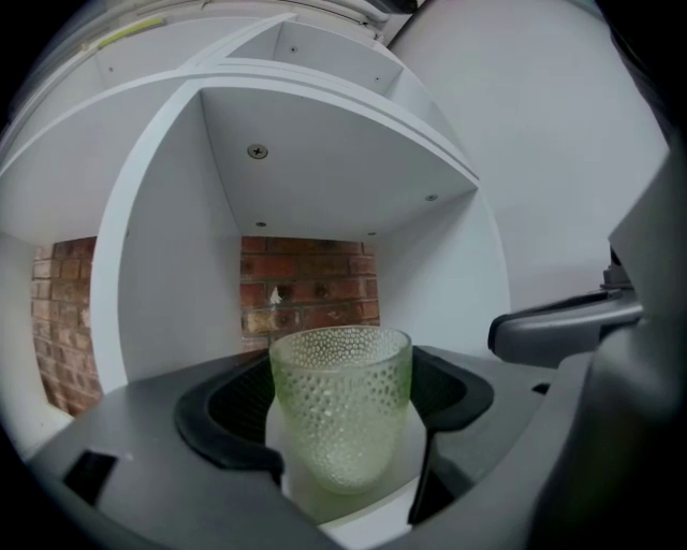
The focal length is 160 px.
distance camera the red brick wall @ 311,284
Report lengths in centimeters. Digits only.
36.3

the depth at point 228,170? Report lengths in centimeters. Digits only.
10.2

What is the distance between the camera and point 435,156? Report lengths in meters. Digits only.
0.107

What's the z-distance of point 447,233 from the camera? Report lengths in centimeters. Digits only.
18.9

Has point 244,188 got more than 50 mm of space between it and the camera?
yes

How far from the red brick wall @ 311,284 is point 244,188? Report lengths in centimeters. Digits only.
25.7

